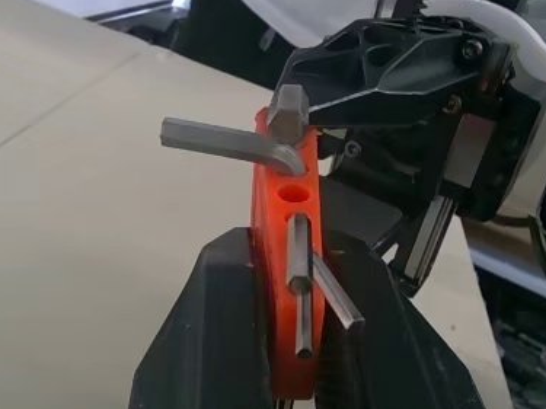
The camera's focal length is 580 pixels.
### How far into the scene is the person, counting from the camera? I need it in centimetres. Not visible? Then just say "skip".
skip

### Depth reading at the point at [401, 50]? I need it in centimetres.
About 13.9 cm.

